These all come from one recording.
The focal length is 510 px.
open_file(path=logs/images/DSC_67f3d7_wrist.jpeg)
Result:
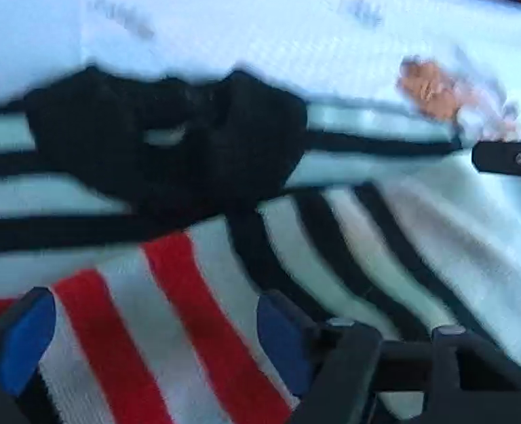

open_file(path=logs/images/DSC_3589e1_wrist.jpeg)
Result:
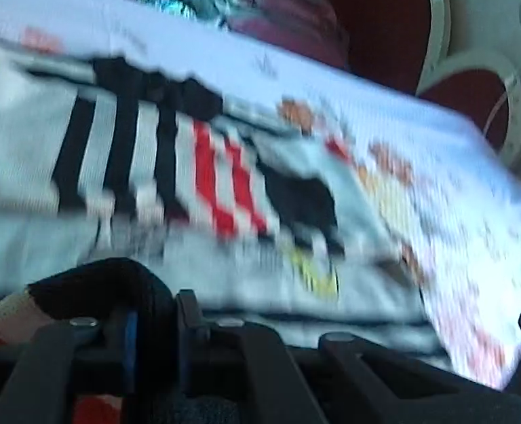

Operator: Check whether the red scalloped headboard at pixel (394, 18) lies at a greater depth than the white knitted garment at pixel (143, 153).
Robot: yes
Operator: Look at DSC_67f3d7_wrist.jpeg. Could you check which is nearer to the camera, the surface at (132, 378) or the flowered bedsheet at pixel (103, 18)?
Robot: the surface at (132, 378)
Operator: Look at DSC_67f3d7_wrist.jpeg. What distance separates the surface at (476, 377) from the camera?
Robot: 9.0 centimetres
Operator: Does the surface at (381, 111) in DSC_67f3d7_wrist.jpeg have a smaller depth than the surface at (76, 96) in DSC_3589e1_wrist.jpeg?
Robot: yes
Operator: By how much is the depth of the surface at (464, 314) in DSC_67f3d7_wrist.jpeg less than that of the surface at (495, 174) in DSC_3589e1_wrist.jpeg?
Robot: 81.4 centimetres
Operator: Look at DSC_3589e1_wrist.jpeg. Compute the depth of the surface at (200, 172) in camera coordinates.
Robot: 42.0 centimetres
